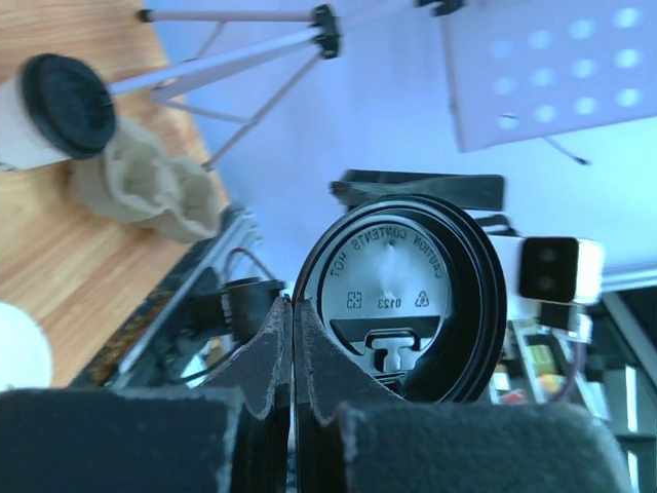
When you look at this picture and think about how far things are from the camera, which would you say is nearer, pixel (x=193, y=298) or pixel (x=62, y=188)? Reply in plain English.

Out of pixel (x=193, y=298) and pixel (x=62, y=188), closest to the camera is pixel (x=62, y=188).

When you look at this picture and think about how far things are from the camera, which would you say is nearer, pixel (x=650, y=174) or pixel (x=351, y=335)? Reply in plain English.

Out of pixel (x=650, y=174) and pixel (x=351, y=335), closest to the camera is pixel (x=351, y=335).

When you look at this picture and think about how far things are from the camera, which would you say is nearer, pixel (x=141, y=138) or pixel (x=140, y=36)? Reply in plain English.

Out of pixel (x=141, y=138) and pixel (x=140, y=36), closest to the camera is pixel (x=141, y=138).

